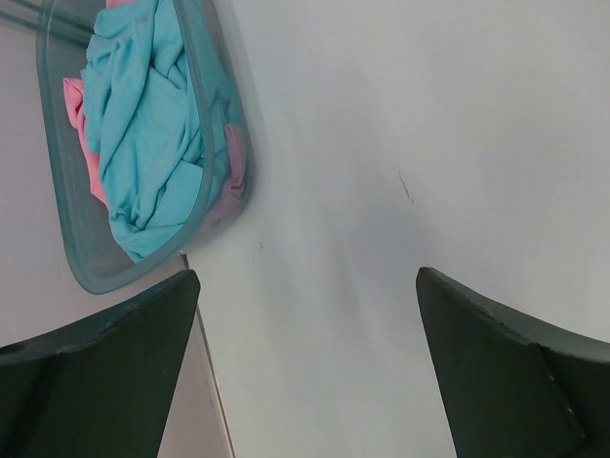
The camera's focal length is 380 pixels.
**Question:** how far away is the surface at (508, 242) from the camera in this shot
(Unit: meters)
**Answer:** 0.214

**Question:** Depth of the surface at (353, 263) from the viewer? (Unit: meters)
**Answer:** 0.277

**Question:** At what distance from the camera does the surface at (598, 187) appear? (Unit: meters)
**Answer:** 0.189

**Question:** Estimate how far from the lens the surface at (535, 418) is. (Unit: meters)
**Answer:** 0.072

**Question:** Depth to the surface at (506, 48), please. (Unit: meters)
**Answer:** 0.216

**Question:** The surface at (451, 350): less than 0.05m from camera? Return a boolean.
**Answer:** False

